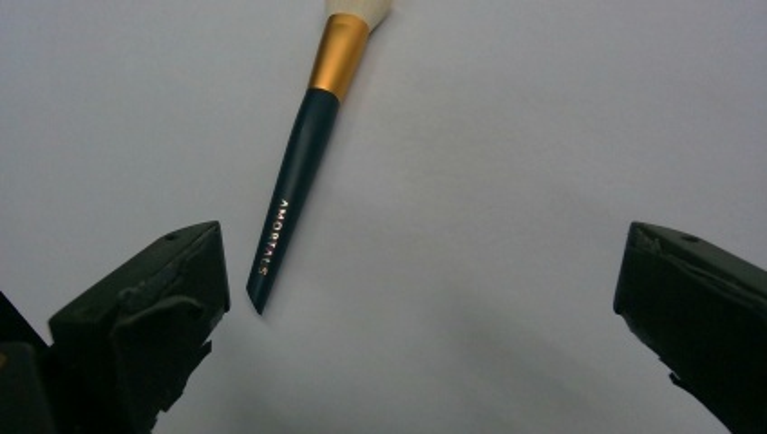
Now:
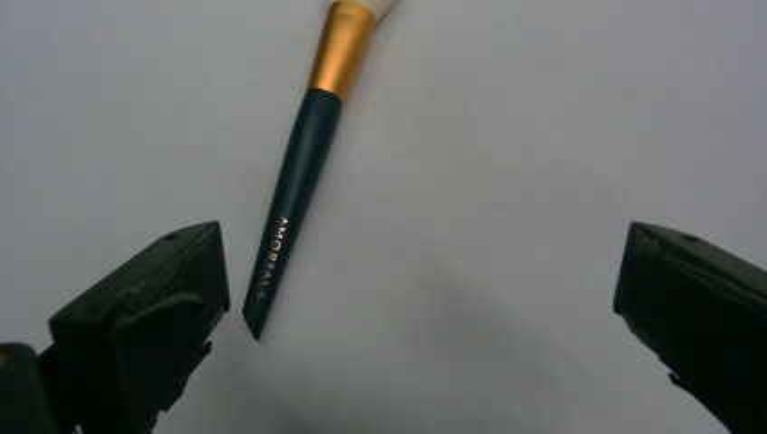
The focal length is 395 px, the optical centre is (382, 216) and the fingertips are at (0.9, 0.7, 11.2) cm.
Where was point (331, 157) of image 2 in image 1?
[329, 151]
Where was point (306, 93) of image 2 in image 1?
[306, 92]
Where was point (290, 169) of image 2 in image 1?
[290, 160]
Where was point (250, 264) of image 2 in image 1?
[254, 244]
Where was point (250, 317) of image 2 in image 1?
[253, 291]
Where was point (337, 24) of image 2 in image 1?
[334, 33]
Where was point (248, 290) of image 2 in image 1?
[252, 268]
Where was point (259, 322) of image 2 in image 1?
[262, 299]
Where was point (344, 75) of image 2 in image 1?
[341, 76]
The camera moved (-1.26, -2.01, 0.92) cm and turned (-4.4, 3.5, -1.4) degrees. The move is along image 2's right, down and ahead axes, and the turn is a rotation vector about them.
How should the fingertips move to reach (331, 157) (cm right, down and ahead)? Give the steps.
In image 1: (329, 151)
Lens distortion: small
Corrected for the turn = (329, 151) rotated by (4.4, -3.5, 1.4) degrees = (305, 117)
Disparity in y = 117 - 157 = -40 px
Pixels from centre = 117 - 216 = -99 px
Depth = (focal length × move down - pixels from centre × move ahead) / disparity = (395 × (-2.01) - (-99) × 0.92) / (-40) = (-793.95 - (-91.08)) / (-40) = -702.87 / (-40) = 17.6 cm
Right of the camera = (x - centre x) × depth / focal length = (331 - 382) × 17.6 / 395 = -2.3 cm
Down from the camera = (y - centre y) × depth / focal length = (157 - 216) × 17.6 / 395 = -2.6 cm
Offset = (right, down, depth) - fingertips = (-2.3, -2.6, 17.6) - (0.9, 0.7, 11.2) = (-3.2, -3.3, 6.4) cm
Between the fingers? no
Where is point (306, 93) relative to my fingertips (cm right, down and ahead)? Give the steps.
In image 1: (306, 92)
Lens distortion: small
Corrected for the turn = (306, 92) rotated by (4.4, -3.5, 1.4) degrees = (282, 54)
Disparity in y = 54 - 93 = -39 px
Pixels from centre = 54 - 216 = -162 px
Depth = (focal length × move down - pixels from centre × move ahead) / disparity = (395 × (-2.01) - (-162) × 0.92) / (-39) = (-793.95 - (-149.04)) / (-39) = -644.91 / (-39) = 16.5 cm
Right of the camera = (x - centre x) × depth / focal length = (306 - 382) × 16.5 / 395 = -3.2 cm
Down from the camera = (y - centre y) × depth / focal length = (93 - 216) × 16.5 / 395 = -5.1 cm
Offset = (right, down, depth) - fingertips = (-3.2, -5.1, 16.5) - (0.9, 0.7, 11.2) = (-4.1, -5.8, 5.3) cm
Between the fingers? no
